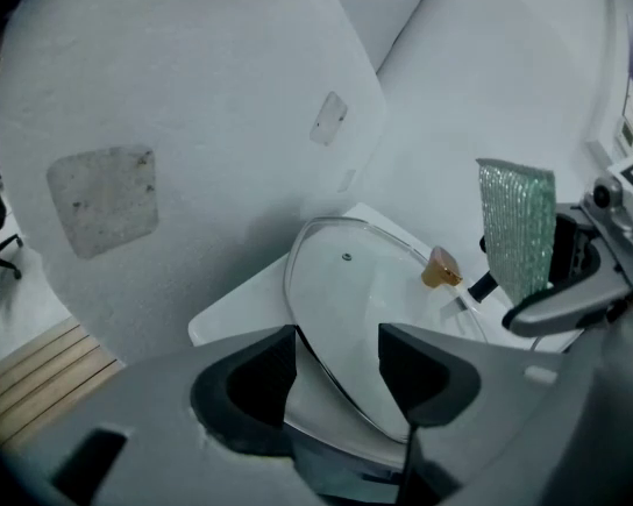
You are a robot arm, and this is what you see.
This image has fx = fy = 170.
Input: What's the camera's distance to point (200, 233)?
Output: 13.1 cm
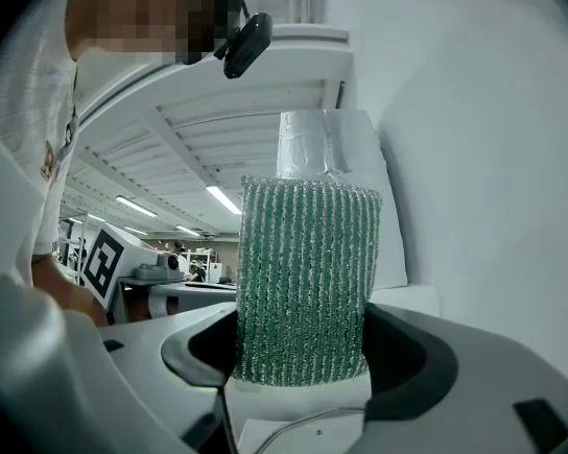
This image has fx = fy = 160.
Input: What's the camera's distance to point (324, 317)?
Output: 8.5 cm
